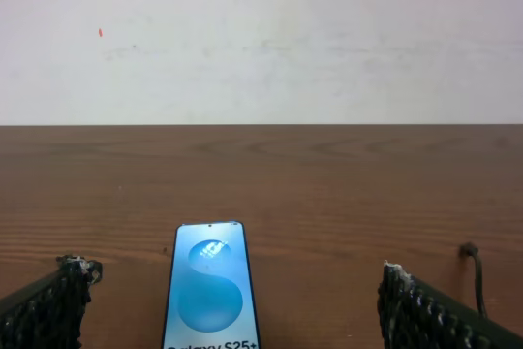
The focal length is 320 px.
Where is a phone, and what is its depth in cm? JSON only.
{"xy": [211, 323], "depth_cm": 25.4}
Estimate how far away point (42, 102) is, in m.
0.589
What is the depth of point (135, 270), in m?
0.310
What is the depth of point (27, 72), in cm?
55.8
